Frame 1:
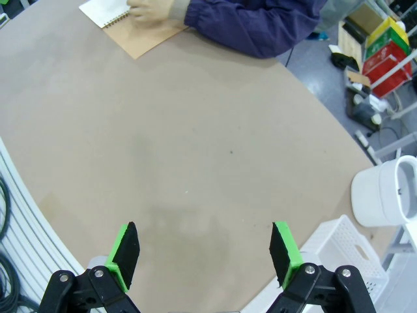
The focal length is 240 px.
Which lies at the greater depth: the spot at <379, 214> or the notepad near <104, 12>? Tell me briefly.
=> Looks like the notepad near <104, 12>.
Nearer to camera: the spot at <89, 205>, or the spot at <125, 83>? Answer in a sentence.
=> The spot at <89, 205> is closest.
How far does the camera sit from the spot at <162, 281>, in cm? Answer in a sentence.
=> It's roughly 36.3 centimetres from the lens.
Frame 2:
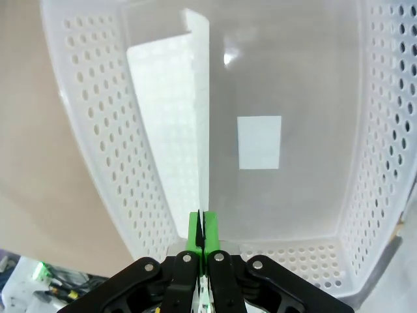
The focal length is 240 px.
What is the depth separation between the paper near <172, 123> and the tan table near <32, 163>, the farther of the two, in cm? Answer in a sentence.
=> My estimate is 5.5 centimetres.
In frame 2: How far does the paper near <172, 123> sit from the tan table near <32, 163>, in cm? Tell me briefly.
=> roughly 21.1 centimetres
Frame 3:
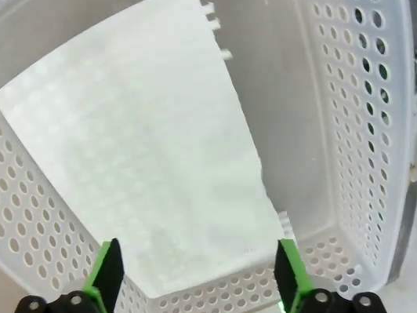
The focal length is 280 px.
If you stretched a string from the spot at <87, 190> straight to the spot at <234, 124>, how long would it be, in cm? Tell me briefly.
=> 10.7 centimetres or so.
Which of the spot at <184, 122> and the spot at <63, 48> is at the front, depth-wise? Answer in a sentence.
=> The spot at <63, 48> is nearer.
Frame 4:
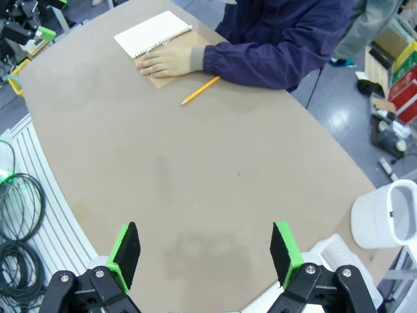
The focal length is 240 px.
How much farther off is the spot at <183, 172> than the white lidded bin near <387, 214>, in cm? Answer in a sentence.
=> That's about 15.5 centimetres.
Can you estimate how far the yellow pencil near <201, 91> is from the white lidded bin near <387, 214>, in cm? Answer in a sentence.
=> The distance is about 50.0 centimetres.
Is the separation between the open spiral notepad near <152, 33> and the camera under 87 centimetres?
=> yes
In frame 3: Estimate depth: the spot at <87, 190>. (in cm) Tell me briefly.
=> 17.9 centimetres or so.
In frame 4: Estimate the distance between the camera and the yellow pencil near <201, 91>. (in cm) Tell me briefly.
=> Looks like 56.8 centimetres.
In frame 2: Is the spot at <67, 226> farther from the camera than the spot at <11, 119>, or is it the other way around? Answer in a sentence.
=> It would be the spot at <67, 226>.
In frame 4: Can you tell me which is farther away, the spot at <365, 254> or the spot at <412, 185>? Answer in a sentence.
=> The spot at <365, 254> is the farther one.
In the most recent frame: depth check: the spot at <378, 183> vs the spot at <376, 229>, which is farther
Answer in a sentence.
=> I think the spot at <378, 183>.
